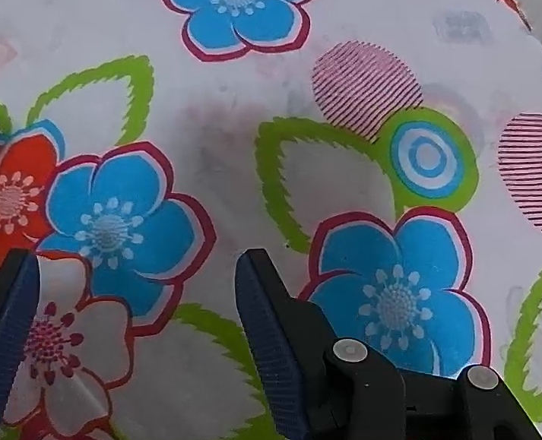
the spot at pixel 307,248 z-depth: 0.18 metres
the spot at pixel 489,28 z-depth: 0.23 metres
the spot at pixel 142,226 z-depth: 0.18 metres
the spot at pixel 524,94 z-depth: 0.21 metres
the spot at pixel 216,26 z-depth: 0.22 metres
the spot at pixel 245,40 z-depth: 0.21 metres
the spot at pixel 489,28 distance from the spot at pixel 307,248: 0.17 metres
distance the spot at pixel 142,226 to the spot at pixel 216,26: 0.11 metres
